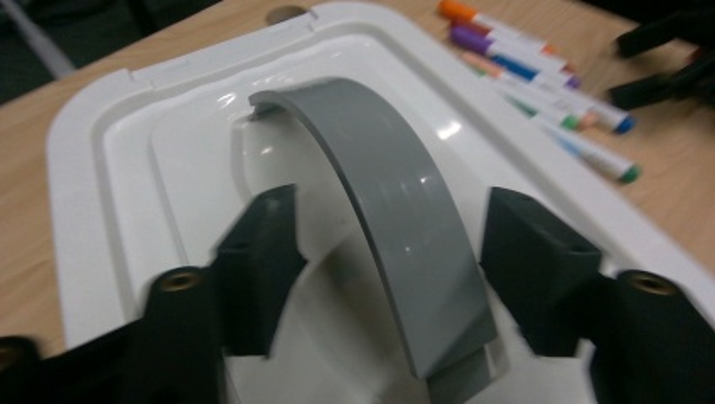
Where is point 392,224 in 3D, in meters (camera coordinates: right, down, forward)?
(0.009, 0.006, 0.094)

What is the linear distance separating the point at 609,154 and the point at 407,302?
276 millimetres

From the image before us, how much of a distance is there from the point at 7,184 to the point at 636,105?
0.53 m

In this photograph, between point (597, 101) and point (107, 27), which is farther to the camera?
point (107, 27)

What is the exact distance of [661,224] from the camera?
264 millimetres

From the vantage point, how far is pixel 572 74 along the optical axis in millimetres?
340

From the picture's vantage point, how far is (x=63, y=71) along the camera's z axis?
127.0 centimetres

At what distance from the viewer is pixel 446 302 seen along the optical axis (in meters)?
0.09

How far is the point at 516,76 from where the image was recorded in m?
0.34

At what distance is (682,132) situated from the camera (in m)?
0.31

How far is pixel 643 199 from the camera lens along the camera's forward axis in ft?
0.91

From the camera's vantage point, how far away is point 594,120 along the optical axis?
0.31 m

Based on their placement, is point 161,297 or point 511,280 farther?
point 511,280

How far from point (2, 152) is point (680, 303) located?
0.45 metres

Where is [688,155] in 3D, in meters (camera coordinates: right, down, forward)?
(0.272, -0.038, 0.298)

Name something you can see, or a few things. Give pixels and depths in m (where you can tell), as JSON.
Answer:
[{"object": "markers", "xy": [538, 83], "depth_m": 0.330}, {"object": "handle", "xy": [380, 169]}]

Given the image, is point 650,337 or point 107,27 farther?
point 107,27

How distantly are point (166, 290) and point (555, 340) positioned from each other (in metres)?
0.08
